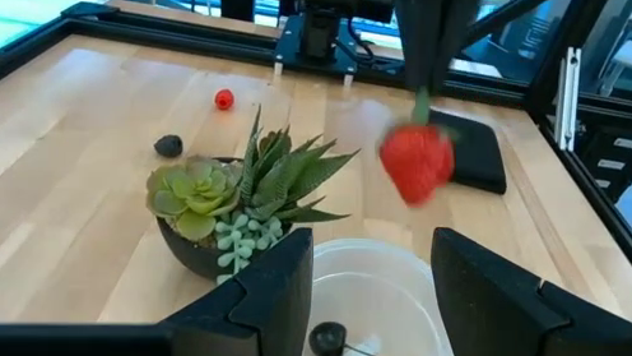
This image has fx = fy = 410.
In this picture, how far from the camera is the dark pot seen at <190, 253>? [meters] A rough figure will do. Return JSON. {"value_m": 0.29}
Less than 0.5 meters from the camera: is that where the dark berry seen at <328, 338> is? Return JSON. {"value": true}
